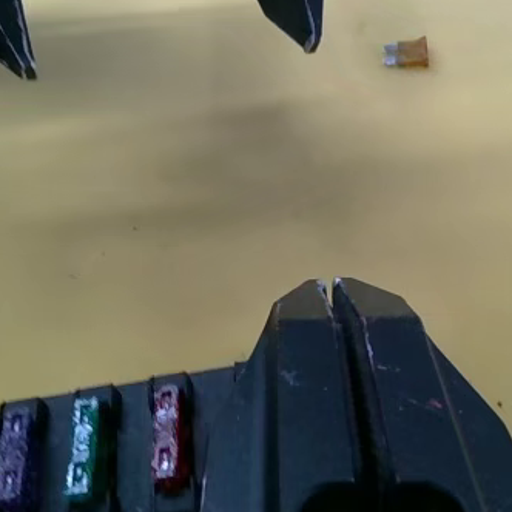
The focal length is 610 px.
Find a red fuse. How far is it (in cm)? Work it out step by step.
Position in the image: (170, 418)
Edges: (171, 384), (171, 494)
Apparent size = 494 - 384 = 110 px
Real size ≈ 2.2 cm
Depth = focal length × real size / apparent size = 610 × 2.2 / 110 = 12.2 cm
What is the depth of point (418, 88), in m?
0.246
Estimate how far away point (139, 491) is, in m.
0.117
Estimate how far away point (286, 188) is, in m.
0.209
